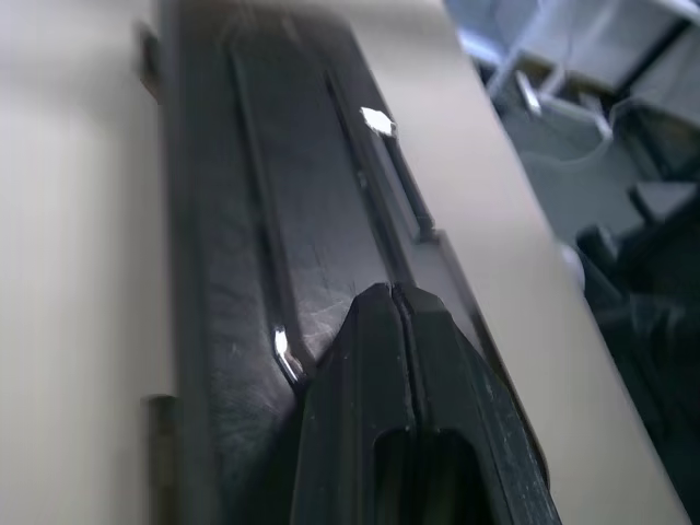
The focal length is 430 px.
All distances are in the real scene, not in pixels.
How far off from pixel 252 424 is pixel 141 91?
132 millimetres

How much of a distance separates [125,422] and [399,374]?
2.84 inches

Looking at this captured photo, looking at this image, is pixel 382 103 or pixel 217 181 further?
pixel 382 103

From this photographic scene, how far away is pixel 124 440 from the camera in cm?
9.7

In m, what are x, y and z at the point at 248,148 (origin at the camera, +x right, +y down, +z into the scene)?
(-0.028, -0.032, 0.120)

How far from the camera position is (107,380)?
0.337 ft

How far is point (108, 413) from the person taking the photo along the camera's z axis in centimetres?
9.9

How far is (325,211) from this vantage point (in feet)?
0.38

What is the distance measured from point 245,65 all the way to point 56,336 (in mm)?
98

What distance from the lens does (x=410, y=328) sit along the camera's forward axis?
6.9 cm

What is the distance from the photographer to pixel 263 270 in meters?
0.10

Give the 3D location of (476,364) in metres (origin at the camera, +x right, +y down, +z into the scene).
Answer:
(0.019, 0.015, 0.066)

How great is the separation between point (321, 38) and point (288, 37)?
17 millimetres

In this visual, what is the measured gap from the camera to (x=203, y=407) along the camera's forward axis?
0.08m

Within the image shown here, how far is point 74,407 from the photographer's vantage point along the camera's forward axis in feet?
0.32

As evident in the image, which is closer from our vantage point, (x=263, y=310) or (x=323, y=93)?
(x=263, y=310)

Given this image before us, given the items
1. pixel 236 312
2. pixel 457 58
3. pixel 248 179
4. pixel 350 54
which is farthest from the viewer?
pixel 457 58

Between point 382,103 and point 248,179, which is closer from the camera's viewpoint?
point 248,179

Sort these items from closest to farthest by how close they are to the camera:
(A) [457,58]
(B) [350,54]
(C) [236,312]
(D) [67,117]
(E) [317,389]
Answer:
(E) [317,389] → (C) [236,312] → (D) [67,117] → (B) [350,54] → (A) [457,58]

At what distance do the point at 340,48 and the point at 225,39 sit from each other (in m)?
0.05

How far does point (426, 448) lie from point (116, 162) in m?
0.13

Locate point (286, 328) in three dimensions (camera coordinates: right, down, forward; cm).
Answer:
(-1.3, 1.3, 9.1)

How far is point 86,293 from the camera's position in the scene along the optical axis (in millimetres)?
113
